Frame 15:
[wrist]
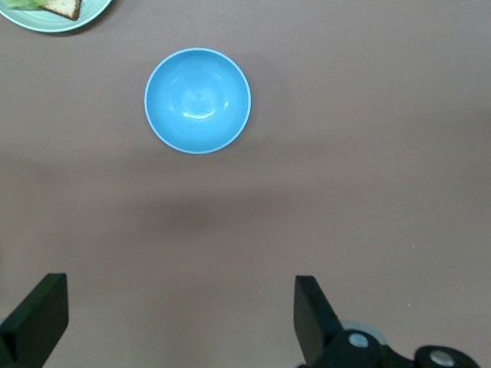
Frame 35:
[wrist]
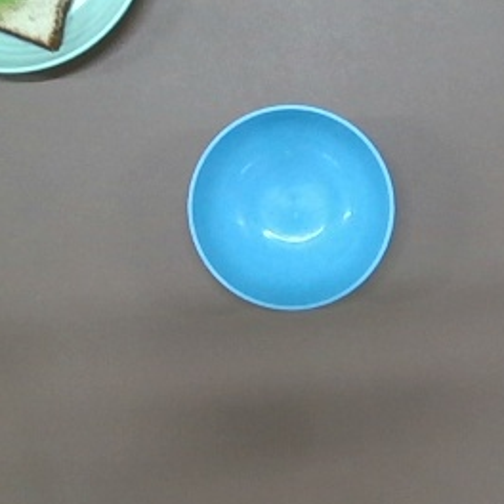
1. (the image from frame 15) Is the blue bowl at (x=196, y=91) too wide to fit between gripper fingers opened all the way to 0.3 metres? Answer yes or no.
no
